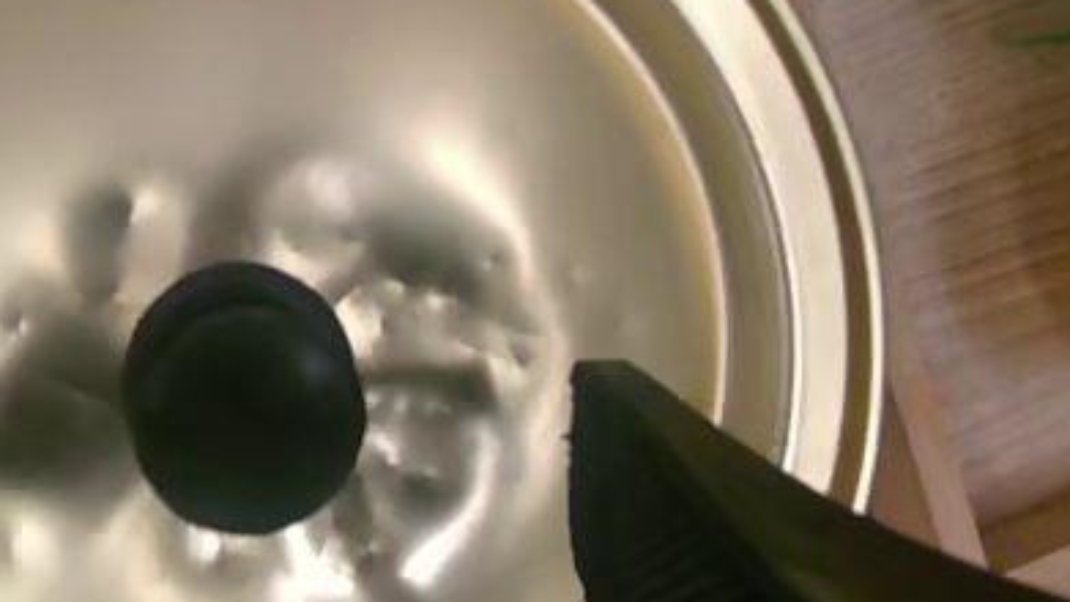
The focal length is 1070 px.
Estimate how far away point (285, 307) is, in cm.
11.7
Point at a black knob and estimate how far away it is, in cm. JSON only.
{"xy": [242, 381], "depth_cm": 11.4}
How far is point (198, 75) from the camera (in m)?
0.135
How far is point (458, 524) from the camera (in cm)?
13.8
